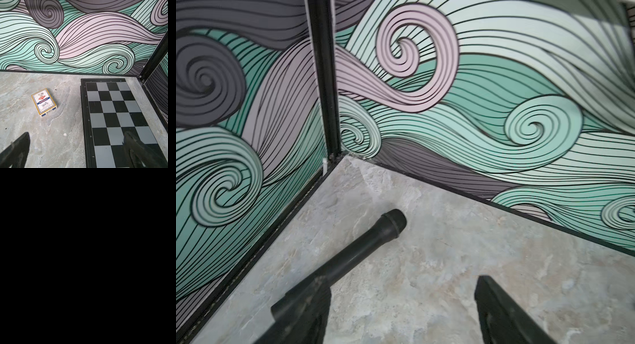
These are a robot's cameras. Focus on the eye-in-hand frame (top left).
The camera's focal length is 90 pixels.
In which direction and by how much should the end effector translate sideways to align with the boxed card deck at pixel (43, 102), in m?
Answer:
left 0.110m
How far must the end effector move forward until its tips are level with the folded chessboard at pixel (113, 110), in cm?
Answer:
~16.5cm
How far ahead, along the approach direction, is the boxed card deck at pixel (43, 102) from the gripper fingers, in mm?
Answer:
~197mm
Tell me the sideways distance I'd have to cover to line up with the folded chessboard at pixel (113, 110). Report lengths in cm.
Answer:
right 11.5cm
